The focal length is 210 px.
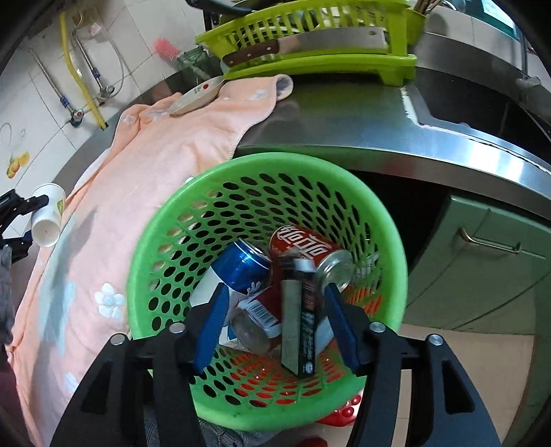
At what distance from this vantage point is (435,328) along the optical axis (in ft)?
1.74

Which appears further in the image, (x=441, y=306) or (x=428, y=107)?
(x=441, y=306)

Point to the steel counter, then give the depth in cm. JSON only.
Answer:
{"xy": [327, 117], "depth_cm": 23.5}

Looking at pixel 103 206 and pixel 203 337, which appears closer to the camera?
pixel 203 337

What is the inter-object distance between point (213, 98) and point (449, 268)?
61.5 centimetres

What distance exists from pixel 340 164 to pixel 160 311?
0.839 ft

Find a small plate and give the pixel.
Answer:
(196, 96)

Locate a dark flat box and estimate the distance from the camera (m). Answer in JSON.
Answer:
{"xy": [298, 330], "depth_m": 0.185}

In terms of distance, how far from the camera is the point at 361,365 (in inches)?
2.37

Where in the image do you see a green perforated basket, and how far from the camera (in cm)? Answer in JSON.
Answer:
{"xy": [165, 213], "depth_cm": 22.4}

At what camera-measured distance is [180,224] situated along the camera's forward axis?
9.56 inches

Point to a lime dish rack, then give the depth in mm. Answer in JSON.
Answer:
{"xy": [321, 61], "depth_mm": 262}

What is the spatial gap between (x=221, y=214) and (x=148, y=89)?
0.67 m

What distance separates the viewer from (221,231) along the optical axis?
300 mm

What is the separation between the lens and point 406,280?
0.450 feet

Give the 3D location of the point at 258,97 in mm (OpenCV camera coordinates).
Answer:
(-27, -228, 298)

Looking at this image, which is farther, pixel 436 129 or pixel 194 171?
pixel 194 171

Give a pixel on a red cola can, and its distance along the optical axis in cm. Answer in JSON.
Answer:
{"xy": [307, 251], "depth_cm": 23.5}

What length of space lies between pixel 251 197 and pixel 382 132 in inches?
7.12

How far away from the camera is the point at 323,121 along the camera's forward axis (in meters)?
0.23

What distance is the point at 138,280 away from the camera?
0.19 m

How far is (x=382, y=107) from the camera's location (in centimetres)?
22.2

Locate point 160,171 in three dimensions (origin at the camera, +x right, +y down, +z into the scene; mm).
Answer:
(-164, -91, 263)
